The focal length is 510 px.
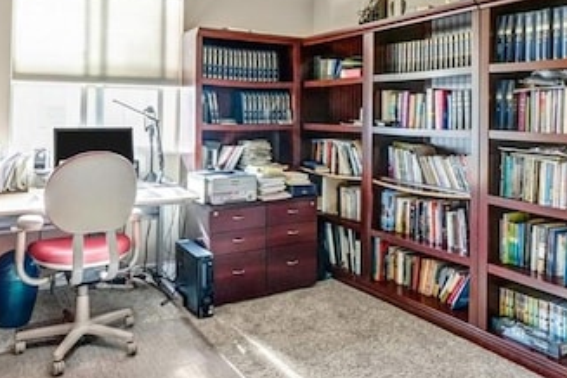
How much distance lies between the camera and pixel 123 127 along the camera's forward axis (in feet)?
11.3

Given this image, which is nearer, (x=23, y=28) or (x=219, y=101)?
(x=23, y=28)

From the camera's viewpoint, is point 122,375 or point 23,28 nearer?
point 122,375

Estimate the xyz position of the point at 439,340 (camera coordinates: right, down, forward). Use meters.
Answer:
(0.81, 0.77, 2.77)

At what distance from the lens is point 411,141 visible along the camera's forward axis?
3.39m

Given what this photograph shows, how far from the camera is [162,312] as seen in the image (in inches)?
123

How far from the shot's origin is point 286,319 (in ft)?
9.99

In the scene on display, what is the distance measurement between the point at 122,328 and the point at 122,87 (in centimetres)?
163

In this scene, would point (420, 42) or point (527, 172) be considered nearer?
point (527, 172)

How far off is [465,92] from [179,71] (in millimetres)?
2045

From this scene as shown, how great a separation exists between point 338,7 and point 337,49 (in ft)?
1.45

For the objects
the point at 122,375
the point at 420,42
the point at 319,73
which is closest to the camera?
the point at 122,375

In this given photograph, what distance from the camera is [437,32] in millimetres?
3070

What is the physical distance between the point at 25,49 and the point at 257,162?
1.71 meters

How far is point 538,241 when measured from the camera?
252 centimetres

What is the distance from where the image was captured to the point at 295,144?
3.91 metres

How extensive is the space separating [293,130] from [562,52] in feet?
6.59

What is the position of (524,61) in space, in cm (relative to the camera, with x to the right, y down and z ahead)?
(118, -63, 243)

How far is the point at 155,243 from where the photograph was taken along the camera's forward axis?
384 cm

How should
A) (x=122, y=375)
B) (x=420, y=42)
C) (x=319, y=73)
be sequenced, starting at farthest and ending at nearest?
(x=319, y=73)
(x=420, y=42)
(x=122, y=375)

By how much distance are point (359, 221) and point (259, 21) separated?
1.83 meters

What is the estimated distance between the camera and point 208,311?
10.1 ft

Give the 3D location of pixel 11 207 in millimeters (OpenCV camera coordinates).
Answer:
(-1420, 80, 2705)
